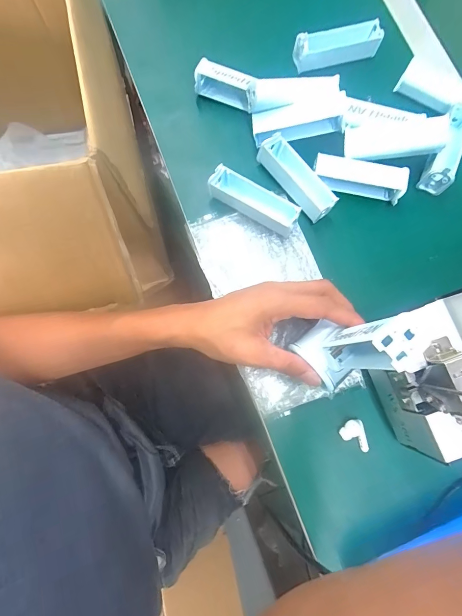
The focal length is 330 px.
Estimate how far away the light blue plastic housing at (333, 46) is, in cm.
39.0
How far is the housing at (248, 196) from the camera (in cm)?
35.6
